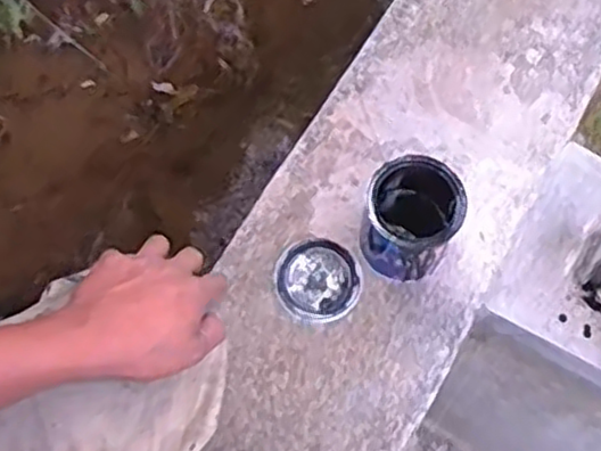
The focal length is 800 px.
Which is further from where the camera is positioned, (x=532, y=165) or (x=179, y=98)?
(x=179, y=98)

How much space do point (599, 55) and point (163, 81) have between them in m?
1.039

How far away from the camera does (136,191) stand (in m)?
1.789

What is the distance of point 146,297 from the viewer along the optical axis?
0.591 m

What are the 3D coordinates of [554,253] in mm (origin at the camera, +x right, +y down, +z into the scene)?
(317, 35, 987)

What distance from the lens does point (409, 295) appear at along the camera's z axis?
960 millimetres

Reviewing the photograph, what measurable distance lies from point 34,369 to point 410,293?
52.9 cm

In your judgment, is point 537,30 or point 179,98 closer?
point 537,30

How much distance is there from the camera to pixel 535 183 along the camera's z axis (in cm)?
101.5

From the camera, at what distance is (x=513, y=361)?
42.81 inches

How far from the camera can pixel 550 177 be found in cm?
101.8

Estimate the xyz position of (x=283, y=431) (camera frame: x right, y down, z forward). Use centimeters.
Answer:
(-1.9, 23.1, 89.8)

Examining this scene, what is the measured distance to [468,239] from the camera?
985 mm

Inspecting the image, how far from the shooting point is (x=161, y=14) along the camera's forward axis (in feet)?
6.182

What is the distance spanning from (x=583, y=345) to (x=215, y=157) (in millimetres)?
1112

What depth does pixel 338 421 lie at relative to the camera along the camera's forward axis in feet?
2.966

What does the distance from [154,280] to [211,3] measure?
1.431 m

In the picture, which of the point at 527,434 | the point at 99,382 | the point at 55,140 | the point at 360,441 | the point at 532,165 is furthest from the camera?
the point at 55,140

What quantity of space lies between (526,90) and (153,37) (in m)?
1.071

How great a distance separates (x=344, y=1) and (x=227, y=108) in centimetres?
43.9

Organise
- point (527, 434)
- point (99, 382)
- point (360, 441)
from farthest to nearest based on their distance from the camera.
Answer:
point (527, 434) → point (360, 441) → point (99, 382)

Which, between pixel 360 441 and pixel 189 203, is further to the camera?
pixel 189 203

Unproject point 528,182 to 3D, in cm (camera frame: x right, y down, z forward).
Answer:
(29.2, -5.5, 101.5)
